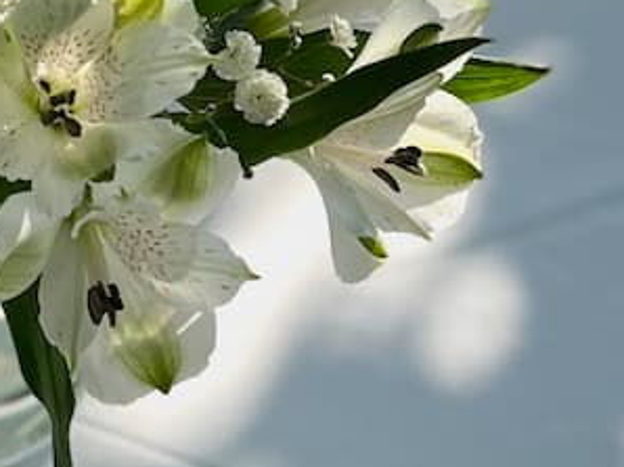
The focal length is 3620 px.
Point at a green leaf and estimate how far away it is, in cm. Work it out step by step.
Location: (340, 101)
Endpoints: (235, 149), (480, 38)
Span in pixels = sqrt((480 - 235)^2 + (149 - 38)^2) = 269 px
Real span ≈ 6.0 cm
Distance from the camera = focal length * real span / span in pixels = 3620 * 6.0 / 269 = 80.7 cm
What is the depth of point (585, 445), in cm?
96.6
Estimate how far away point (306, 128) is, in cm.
81.4
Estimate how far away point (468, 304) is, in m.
1.010
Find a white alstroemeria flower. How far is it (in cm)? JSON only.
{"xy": [63, 76], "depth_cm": 78.3}
